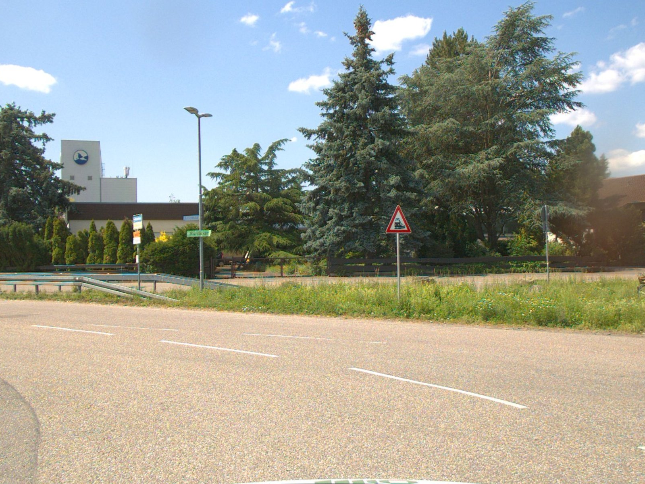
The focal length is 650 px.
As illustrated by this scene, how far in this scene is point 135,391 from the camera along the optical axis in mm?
7239

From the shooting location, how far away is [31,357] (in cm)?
989

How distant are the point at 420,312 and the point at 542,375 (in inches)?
315

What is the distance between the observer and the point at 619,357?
9.90 metres

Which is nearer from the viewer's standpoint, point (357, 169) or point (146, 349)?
point (146, 349)

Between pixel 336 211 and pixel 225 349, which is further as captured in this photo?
pixel 336 211

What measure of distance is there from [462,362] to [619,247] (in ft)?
139

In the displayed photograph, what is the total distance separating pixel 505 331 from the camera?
13.6 metres

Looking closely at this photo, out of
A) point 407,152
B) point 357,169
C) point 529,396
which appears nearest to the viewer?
point 529,396

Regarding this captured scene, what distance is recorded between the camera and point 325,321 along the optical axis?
626 inches

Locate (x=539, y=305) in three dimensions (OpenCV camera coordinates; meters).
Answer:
(5.01, 1.41, 14.99)

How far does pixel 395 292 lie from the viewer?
18.8 meters

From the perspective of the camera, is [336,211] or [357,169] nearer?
[336,211]

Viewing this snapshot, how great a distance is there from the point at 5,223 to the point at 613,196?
143 feet

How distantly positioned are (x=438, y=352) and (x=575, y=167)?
35.8 metres

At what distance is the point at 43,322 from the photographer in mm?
15658

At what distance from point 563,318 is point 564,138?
105 feet

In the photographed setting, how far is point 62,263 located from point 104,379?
30329 millimetres

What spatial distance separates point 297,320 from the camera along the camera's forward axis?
16.3 meters

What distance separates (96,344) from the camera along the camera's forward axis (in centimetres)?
1149

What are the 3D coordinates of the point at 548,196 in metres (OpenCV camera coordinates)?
(14.10, -2.70, 40.42)

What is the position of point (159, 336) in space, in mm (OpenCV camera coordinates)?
(-3203, 1757, 12809)

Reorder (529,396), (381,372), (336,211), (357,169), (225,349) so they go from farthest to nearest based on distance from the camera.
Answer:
(357,169), (336,211), (225,349), (381,372), (529,396)
